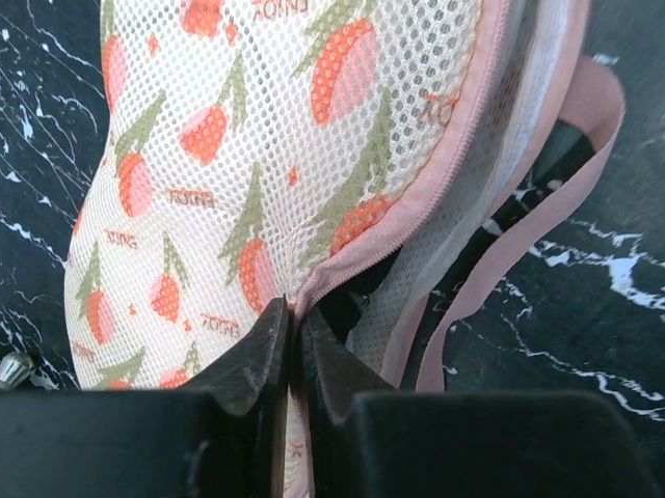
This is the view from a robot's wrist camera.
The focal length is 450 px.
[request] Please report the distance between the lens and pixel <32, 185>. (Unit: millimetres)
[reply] The depth is 286mm.
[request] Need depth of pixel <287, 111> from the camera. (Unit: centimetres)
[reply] I'd estimate 14cm.
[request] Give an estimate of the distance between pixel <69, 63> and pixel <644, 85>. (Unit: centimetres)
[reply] That's roughly 27cm.
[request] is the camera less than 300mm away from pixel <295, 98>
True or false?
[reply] true
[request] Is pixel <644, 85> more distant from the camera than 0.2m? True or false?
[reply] false
